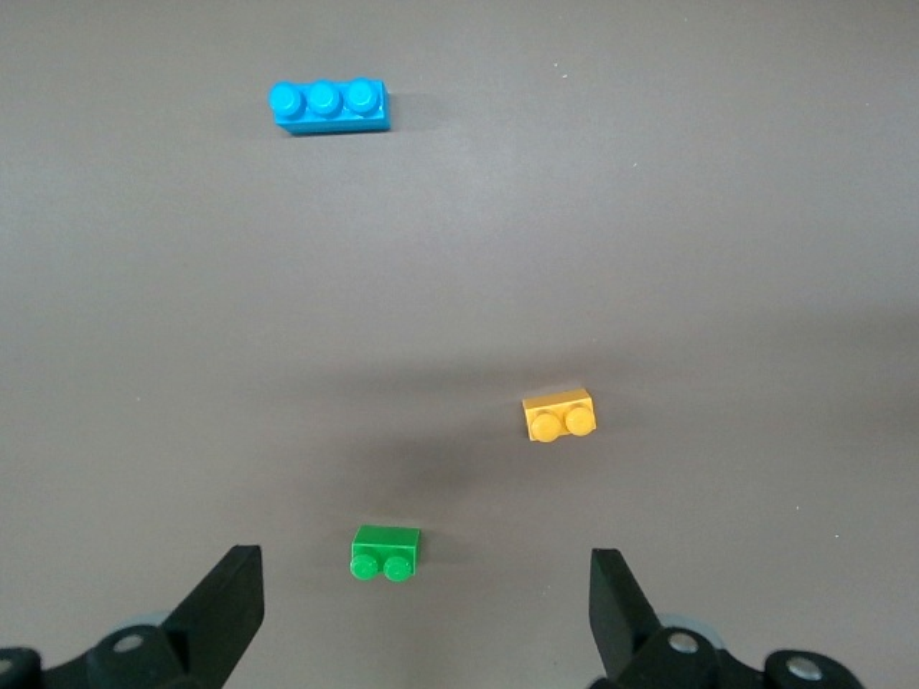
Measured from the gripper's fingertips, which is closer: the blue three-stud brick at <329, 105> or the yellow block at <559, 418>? The yellow block.
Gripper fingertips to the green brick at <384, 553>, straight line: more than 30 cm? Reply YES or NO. YES.
